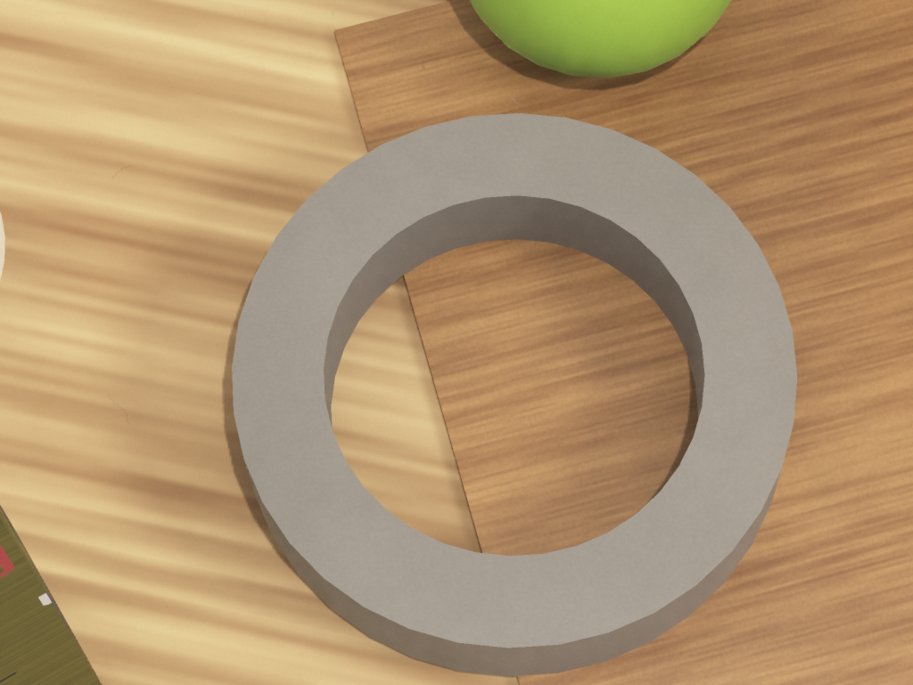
Report the depth value at the point at (4, 541). Measure in inches. A rough figure will do.
=> I'd say 19 inches.
What is the distance between the camera and the point at (193, 87) (inches)? A rough figure will do.
=> The camera is 25 inches from the point at (193, 87).
Work out how far the point at (124, 435) is from the camera's viewpoint. Measure in inches. A rough figure will do.
=> It's about 24 inches away.
Give the depth of the point at (664, 51) relative to the camera. Measure in inches. A rough figure will do.
=> Estimated at 23 inches.
